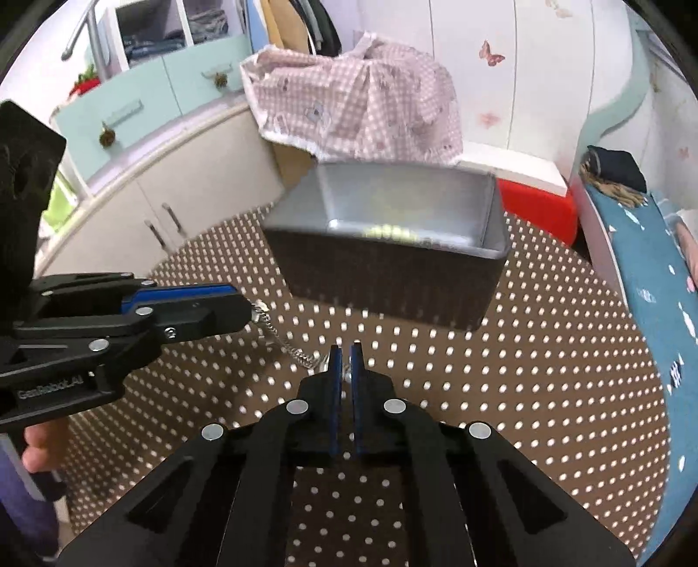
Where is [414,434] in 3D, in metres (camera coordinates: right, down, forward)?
(0.020, 0.040, 0.066)

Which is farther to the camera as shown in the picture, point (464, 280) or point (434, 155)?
point (434, 155)

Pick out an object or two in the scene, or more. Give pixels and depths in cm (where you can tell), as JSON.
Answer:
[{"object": "silver chain", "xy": [279, 338]}, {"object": "pink checked cloth", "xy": [361, 104], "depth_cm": 57.4}, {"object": "open dark grey box", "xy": [384, 284], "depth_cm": 15.7}]

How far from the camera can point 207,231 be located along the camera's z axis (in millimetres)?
295

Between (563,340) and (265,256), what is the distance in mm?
259

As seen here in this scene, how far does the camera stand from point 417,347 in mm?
163

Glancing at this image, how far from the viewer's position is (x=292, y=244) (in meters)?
0.16

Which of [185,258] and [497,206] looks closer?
[497,206]

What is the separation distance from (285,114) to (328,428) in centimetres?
89.0

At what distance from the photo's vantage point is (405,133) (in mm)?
698

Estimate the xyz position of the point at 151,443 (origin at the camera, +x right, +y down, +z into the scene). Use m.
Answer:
(-0.142, 0.113, 0.136)

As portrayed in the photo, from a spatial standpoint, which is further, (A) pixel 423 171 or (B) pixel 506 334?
(A) pixel 423 171

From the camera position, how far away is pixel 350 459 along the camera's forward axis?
12.5 cm

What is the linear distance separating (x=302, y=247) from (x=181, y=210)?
699mm

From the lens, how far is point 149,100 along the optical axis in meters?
0.48

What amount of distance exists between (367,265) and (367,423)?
0.09m

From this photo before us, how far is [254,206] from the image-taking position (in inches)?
36.11

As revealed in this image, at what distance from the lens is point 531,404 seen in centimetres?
12.2
